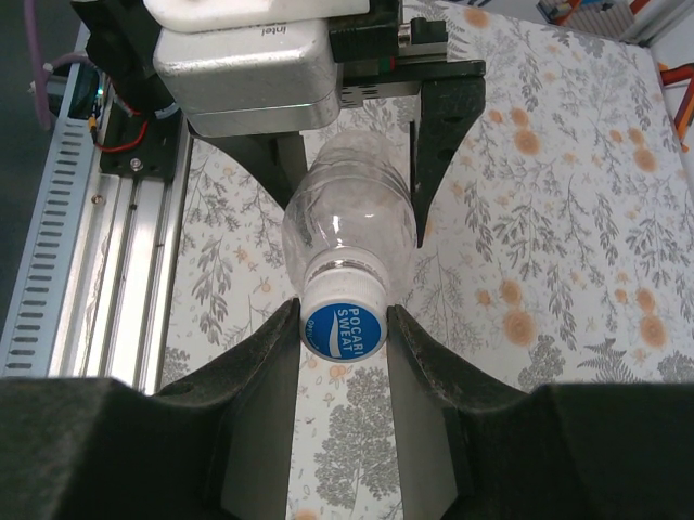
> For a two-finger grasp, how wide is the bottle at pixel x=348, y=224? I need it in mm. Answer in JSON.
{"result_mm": 58}
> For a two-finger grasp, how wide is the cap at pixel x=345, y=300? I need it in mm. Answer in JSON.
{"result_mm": 27}
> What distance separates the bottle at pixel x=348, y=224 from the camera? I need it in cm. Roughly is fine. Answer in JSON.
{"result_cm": 16}
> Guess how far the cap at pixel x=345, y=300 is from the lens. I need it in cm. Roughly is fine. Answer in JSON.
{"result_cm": 13}
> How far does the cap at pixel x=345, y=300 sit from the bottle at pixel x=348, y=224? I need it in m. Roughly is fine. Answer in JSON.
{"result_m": 0.04}
